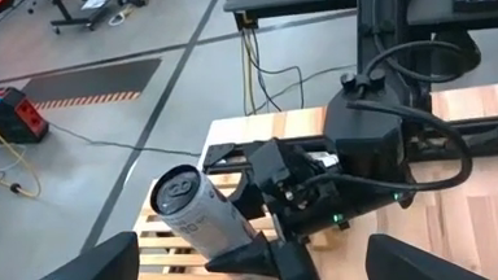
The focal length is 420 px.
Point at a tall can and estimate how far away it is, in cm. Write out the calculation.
Pixel: (189, 204)
Opposite edges: (164, 176), (231, 249)
Apparent span = √((231 - 164)² + (249 - 176)²) = 99 px
True span ≈ 9.7 cm
Distance = focal length × true span / apparent span = 420 × 9.7 / 99 = 41.2 cm
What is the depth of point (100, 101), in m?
3.153
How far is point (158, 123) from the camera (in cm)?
267.2
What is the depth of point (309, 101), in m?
2.327
